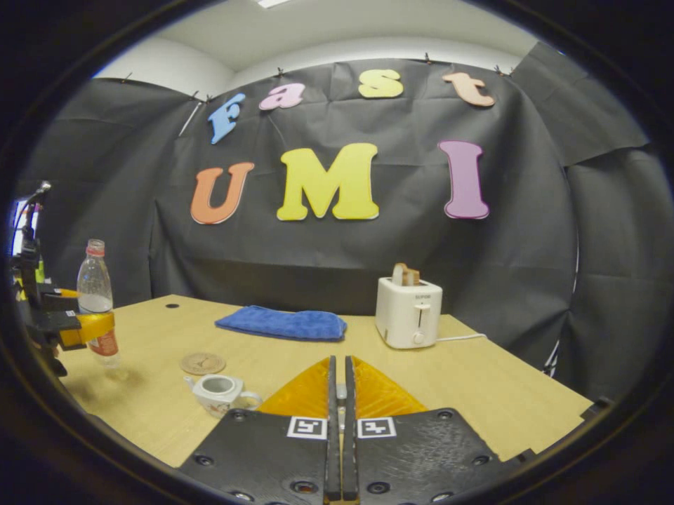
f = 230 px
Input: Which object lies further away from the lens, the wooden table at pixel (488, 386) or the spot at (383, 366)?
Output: The spot at (383, 366)
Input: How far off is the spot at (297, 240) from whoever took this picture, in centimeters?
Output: ~83.7cm
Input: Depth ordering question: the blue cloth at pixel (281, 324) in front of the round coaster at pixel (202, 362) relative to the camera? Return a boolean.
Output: False
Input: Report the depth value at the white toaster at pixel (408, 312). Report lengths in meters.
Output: ~0.481m
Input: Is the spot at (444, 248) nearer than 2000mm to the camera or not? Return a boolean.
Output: True
